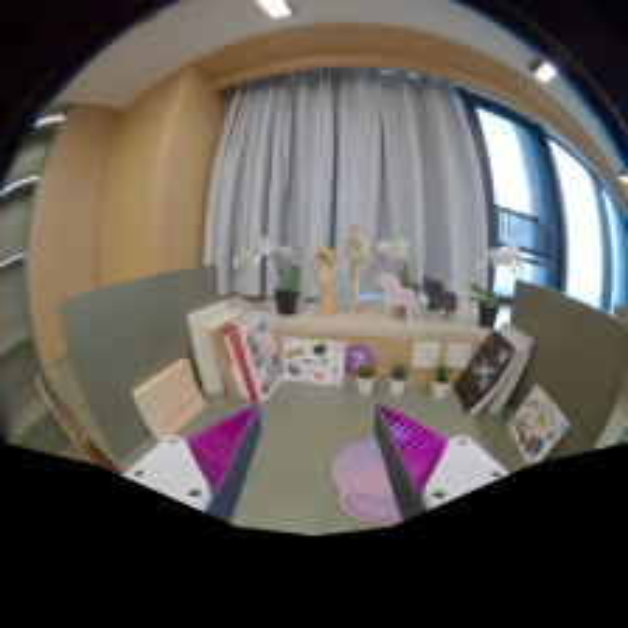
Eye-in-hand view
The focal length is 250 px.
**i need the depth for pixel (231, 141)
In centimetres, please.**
About 100.9 centimetres.

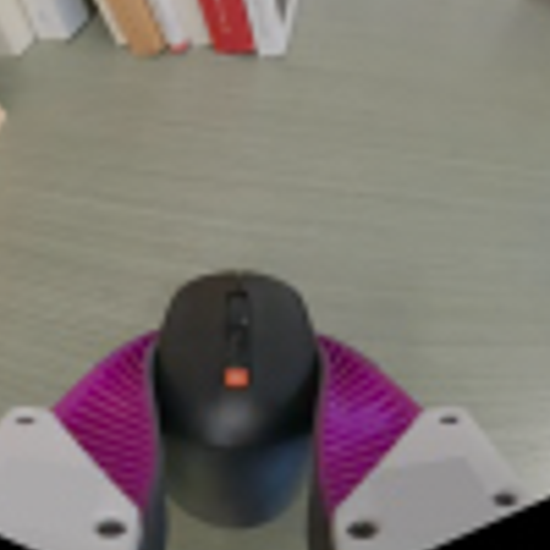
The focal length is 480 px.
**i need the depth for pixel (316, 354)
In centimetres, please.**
About 13.8 centimetres.

